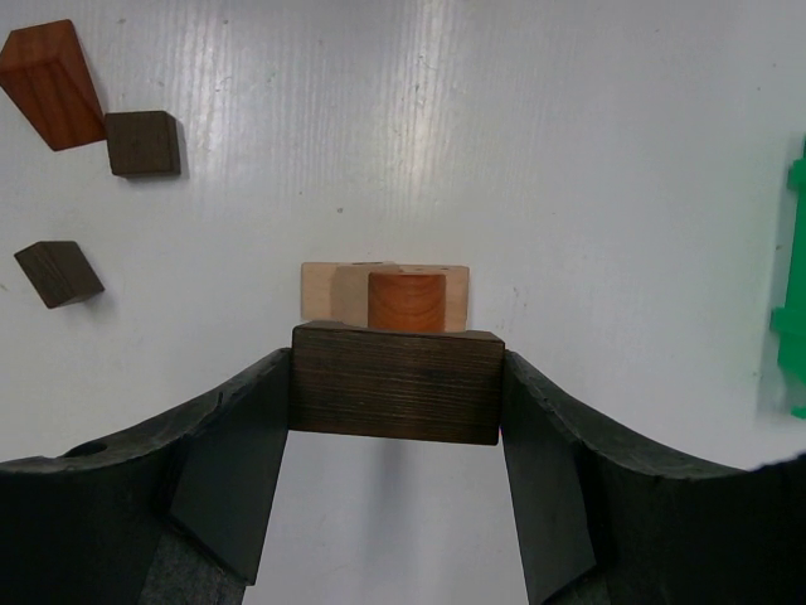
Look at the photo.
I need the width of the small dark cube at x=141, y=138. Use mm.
About 32 millimetres.
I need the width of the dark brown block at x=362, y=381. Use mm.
About 29 millimetres.
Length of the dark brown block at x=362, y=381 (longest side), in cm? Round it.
About 6 centimetres.
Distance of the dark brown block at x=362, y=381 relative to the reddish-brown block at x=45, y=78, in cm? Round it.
About 22 centimetres.
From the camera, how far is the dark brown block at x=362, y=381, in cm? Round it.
About 14 centimetres.
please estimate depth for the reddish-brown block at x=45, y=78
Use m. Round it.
About 0.22 metres.
